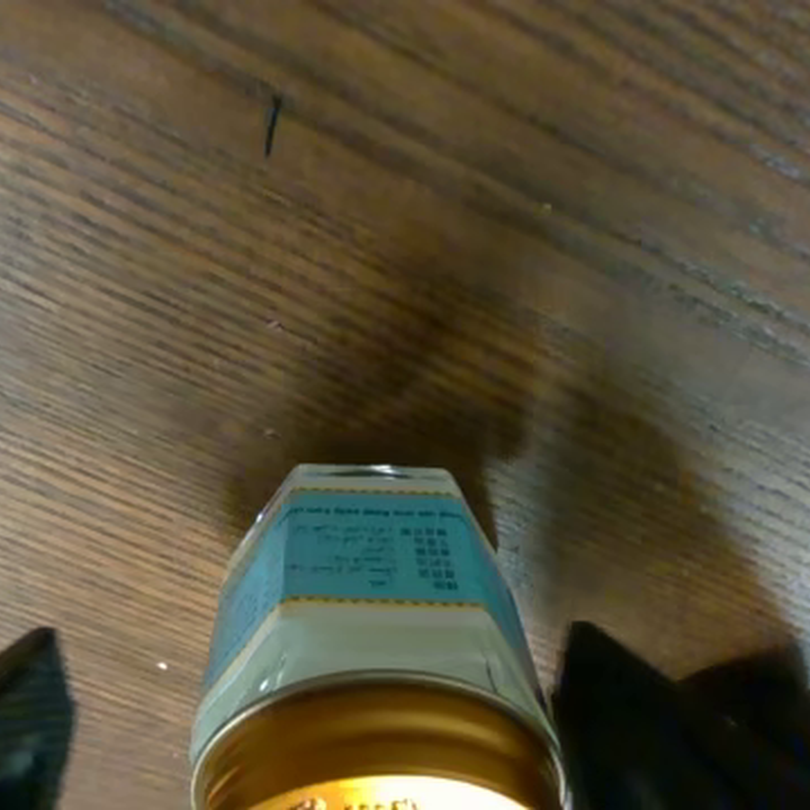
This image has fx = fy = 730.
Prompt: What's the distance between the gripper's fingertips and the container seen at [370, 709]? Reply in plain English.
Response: The distance separating the container from the fingertips is 2.8 centimeters.

